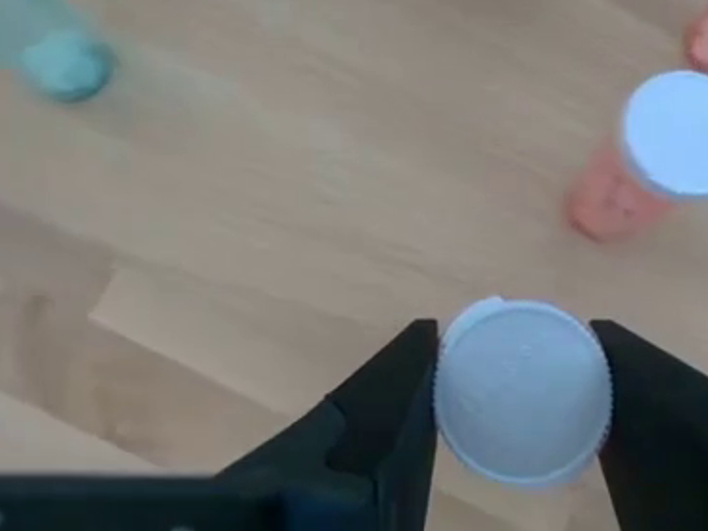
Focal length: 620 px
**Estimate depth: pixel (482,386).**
Roughly 93 millimeters from the viewpoint.

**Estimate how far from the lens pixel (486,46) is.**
Estimated at 187 millimeters.

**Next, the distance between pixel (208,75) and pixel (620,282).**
137 millimeters or so.

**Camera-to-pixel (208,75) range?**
That's 196 millimeters.

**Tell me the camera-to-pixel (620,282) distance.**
Its depth is about 171 millimeters.

